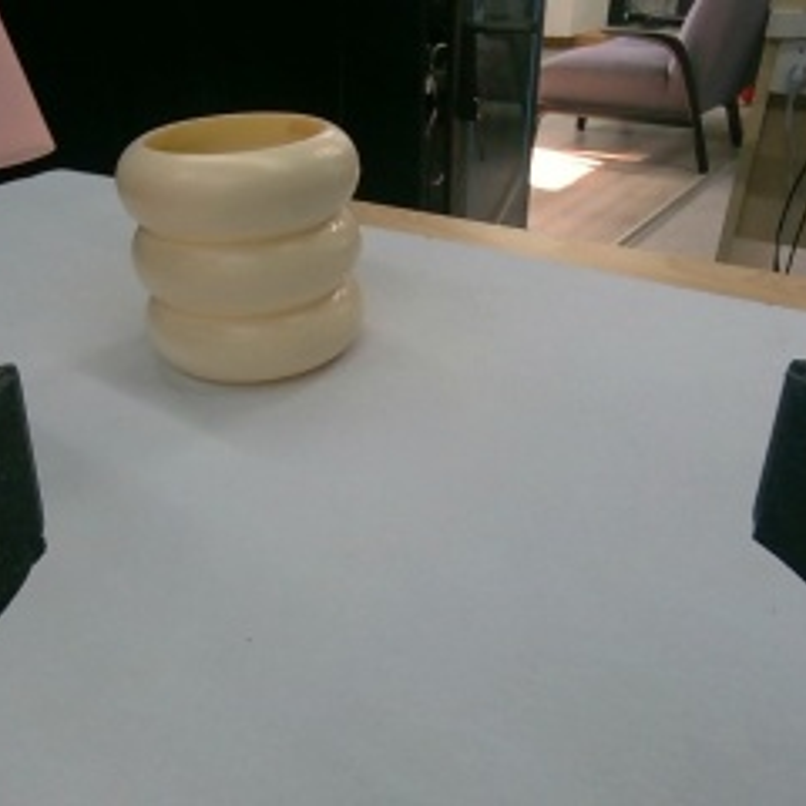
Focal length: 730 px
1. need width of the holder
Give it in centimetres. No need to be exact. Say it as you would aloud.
ten centimetres
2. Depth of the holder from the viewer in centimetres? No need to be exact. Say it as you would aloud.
twenty-nine centimetres
